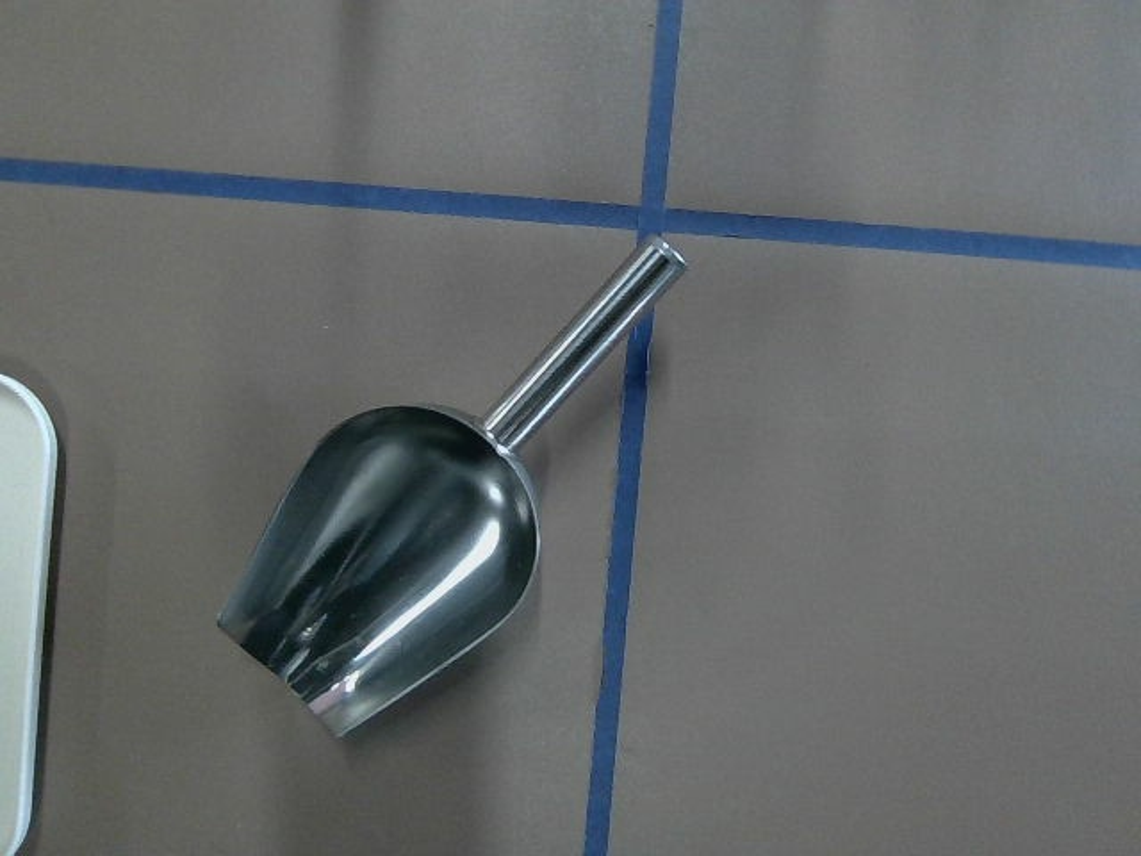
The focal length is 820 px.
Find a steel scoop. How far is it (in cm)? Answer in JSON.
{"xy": [394, 562], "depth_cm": 32.4}
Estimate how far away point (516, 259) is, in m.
0.35
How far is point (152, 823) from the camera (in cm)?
35.8
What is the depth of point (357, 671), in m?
0.33
